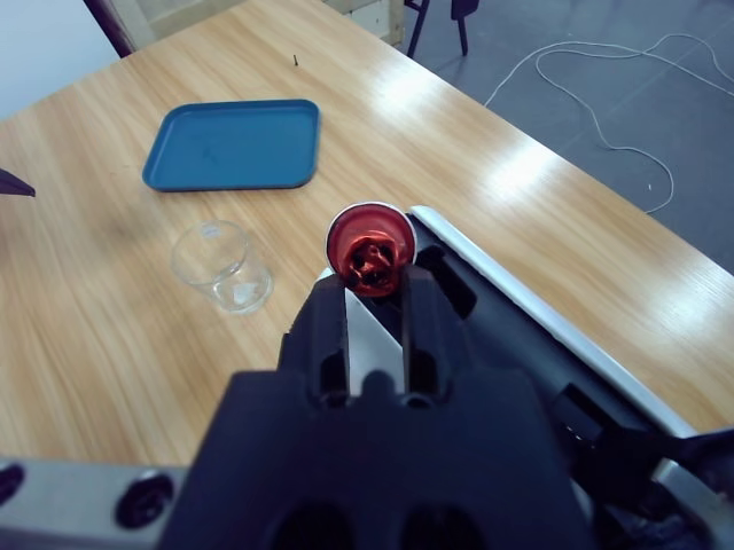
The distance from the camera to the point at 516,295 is 14.7 centimeters.
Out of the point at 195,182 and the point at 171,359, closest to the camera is the point at 171,359.
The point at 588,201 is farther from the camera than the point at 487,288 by 28.7 centimeters.
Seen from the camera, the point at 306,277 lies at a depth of 39.9 centimeters.
